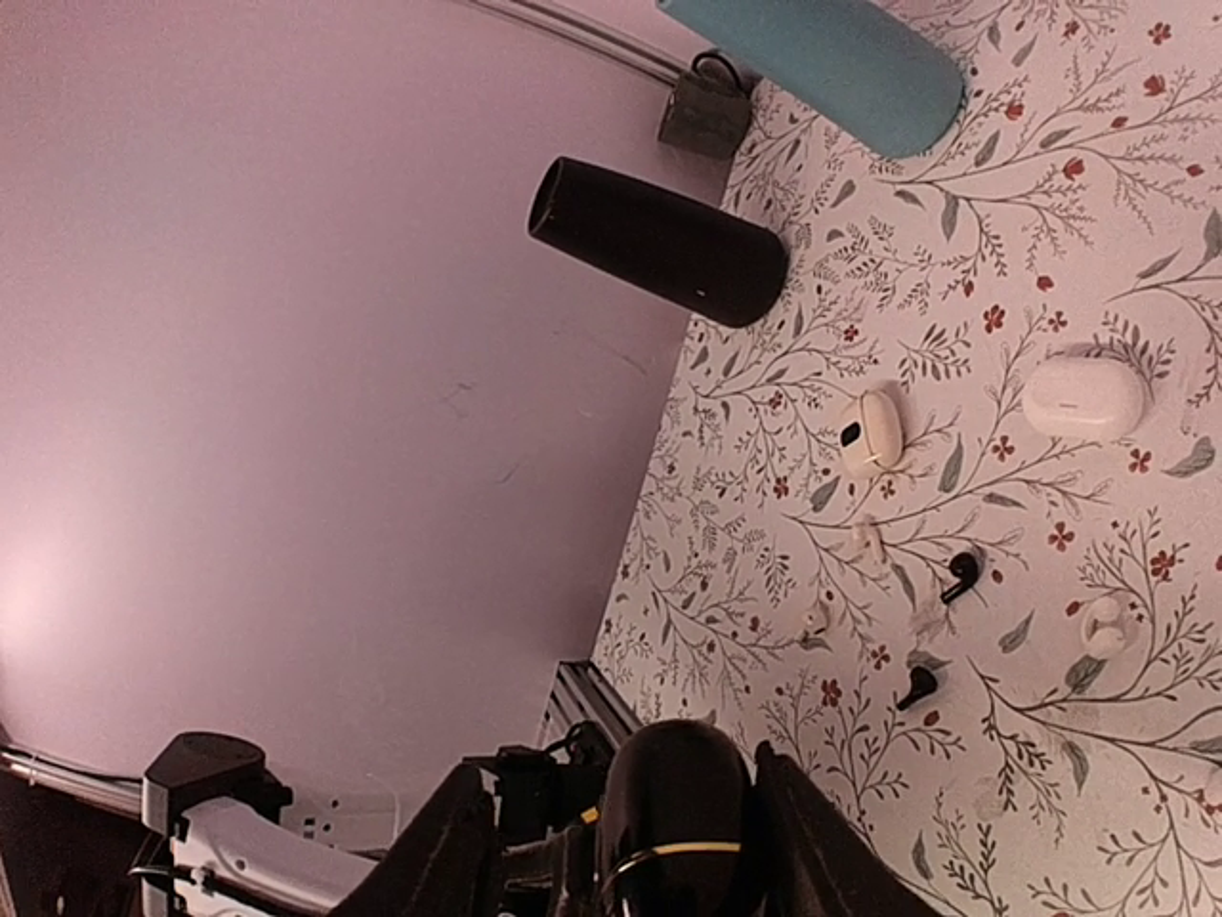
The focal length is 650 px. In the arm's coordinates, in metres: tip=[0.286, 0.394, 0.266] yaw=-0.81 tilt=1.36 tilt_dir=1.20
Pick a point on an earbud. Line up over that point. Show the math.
Earbud: pixel (965, 568)
Going straight down, the gripper lands at: (1164, 738)
Gap right in the picture ≈ -0.073 m
Gap up in the picture ≈ 0.119 m
Picture right, in the arm's axes = (cos(yaw), sin(yaw)) = (cos(-0.81), sin(-0.81)) = (0.689, -0.724)
Picture up, in the arm's axes = (-sin(yaw), cos(yaw)) = (0.724, 0.689)
Move = gap right × picture right + gap up × picture up = -0.073 × (0.689, -0.724) + 0.119 × (0.724, 0.689) = (0.036, 0.135) m
Goal = tip + move = (0.286, 0.394) + (0.036, 0.135) = (0.322, 0.529) m
Distance to move = √(0.036² + 0.135²) = 0.140 m
Lined up before the move (within 0.02 m)? 0.140 ≥ 0.02, so no
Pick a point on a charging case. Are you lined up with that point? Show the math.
Charging case: pixel (1075, 396)
Going straight down, the gripper lands at: (1164, 738)
Gap right in the picture ≈ 0.027 m (measured parallel to the ground, though from here the point appears left of the landing spot)
Gap up in the picture ≈ 0.155 m
Picture right, in the arm's axes = (cos(yaw), sin(yaw)) = (cos(-0.81), sin(-0.81)) = (0.689, -0.724)
Picture up, in the arm's axes = (-sin(yaw), cos(yaw)) = (0.724, 0.689)
Move = gap right × picture right + gap up × picture up = 0.027 × (0.689, -0.724) + 0.155 × (0.724, 0.689) = (0.131, 0.087) m
Goal = tip + move = (0.286, 0.394) + (0.131, 0.087) = (0.417, 0.481) m
Distance to move = √(0.131² + 0.087²) = 0.157 m
Lined up (within 0.02 m)? 0.157 ≥ 0.02, so no
